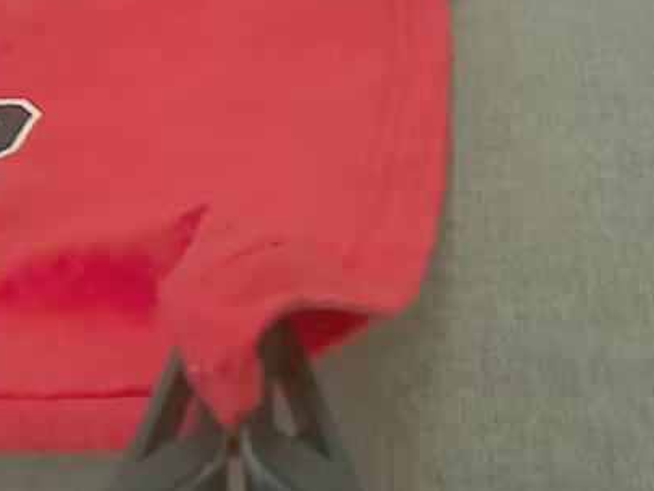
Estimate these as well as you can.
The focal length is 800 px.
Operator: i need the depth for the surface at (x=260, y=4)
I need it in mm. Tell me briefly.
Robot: The surface at (x=260, y=4) is at a depth of 310 mm.
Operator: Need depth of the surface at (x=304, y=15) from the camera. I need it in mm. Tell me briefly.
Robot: In camera coordinates, the surface at (x=304, y=15) has a depth of 299 mm.
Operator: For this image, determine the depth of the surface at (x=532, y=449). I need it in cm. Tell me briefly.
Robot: From the viewpoint of this photo, the surface at (x=532, y=449) is 16.7 cm away.
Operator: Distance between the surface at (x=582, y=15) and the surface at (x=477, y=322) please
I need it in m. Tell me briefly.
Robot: The surface at (x=582, y=15) and the surface at (x=477, y=322) are 0.139 m apart.
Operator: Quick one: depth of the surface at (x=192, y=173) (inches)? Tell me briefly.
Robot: Seen from the camera, the surface at (x=192, y=173) lies at a depth of 9.5 in.
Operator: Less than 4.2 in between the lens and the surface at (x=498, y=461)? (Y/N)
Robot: N.
